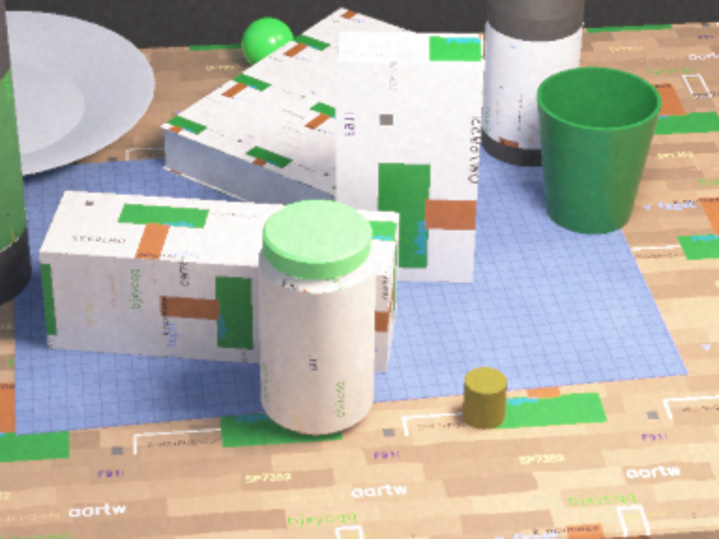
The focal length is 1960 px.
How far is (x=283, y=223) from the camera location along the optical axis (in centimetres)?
109.7

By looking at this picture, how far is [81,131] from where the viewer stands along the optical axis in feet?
4.60

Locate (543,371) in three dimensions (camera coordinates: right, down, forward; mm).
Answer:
(112, 62, 1195)

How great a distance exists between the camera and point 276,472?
111.8cm

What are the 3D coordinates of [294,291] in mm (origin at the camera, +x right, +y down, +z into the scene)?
(-36, 12, 1080)

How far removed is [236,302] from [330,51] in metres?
0.33

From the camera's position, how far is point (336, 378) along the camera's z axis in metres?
1.11

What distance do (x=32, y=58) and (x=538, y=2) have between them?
0.41 metres

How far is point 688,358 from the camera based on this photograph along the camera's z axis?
1.21 m

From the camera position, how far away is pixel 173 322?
1.19m

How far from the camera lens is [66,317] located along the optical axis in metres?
1.19

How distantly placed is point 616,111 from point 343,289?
0.33 metres

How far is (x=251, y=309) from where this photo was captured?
3.851 ft
